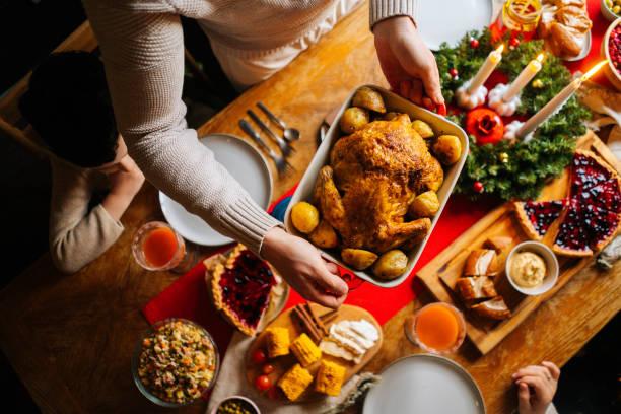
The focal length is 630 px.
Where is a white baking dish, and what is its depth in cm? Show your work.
Location: (324, 160)
Edges: (322, 254), (435, 114)
Size in pixels = √((435 - 322)² + (254 - 114)²) = 180 px
True size ≈ 32.0 cm
Distance from the camera = focal length · true size / size in pixels = 630 · 32.0 / 180 = 112.0 cm
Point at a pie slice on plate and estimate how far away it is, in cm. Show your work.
Location: (242, 288)
Edges: (236, 246), (249, 335)
Size in pixels = √((249 - 236)² + (335 - 246)²) = 90 px
True size ≈ 19.5 cm
Distance from the camera = focal length · true size / size in pixels = 630 · 19.5 / 90 = 136.5 cm
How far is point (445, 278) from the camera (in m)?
1.382
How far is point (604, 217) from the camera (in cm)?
139.7
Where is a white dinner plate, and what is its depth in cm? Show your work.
Location: (239, 170)
Edges: (181, 234), (256, 150)
Size in pixels = √((256 - 181)² + (234 - 150)²) = 113 px
True size ≈ 25.5 cm
Distance from the camera = focal length · true size / size in pixels = 630 · 25.5 / 113 = 142.2 cm
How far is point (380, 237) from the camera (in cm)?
106.7
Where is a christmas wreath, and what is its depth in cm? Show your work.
Location: (506, 154)
Edges: (488, 30), (535, 197)
Size in pixels = √((535 - 488)² + (197 - 30)²) = 173 px
True size ≈ 38.2 cm
Distance from the camera = focal length · true size / size in pixels = 630 · 38.2 / 173 = 139.1 cm
